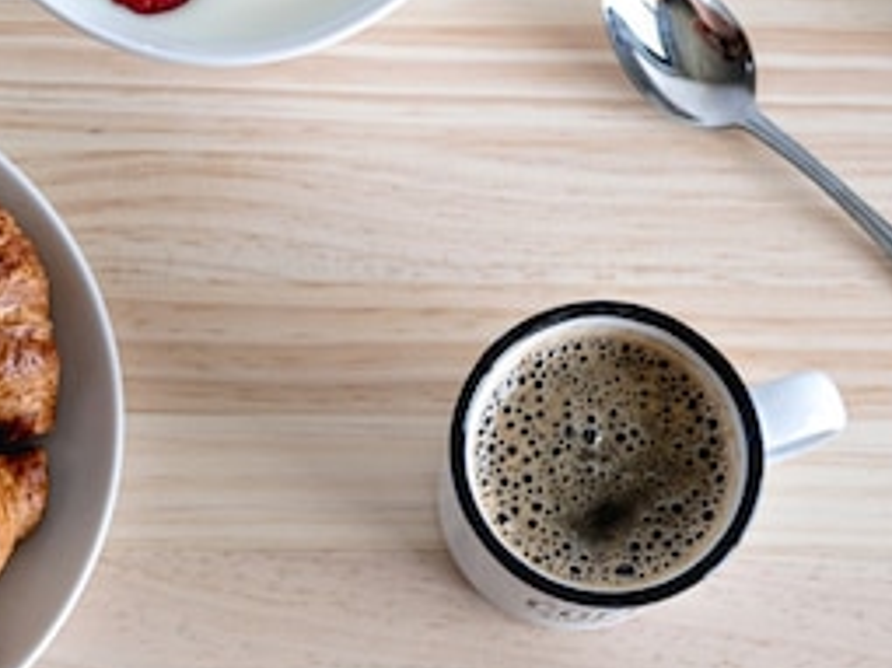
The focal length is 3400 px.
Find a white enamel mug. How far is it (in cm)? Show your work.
Location: (610, 463)
Endpoints: (442, 533), (823, 375)
Apparent size = √((823 − 442)² + (533 − 375)²) = 412 px
Real size ≈ 9.3 cm
Distance from the camera = focal length × real size ÷ apparent size = 3400 × 9.3 ÷ 412 = 76.7 cm
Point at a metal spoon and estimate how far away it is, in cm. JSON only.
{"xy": [722, 96], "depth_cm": 81.2}
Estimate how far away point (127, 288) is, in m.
0.813
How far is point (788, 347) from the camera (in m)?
0.813
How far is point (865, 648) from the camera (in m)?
0.801
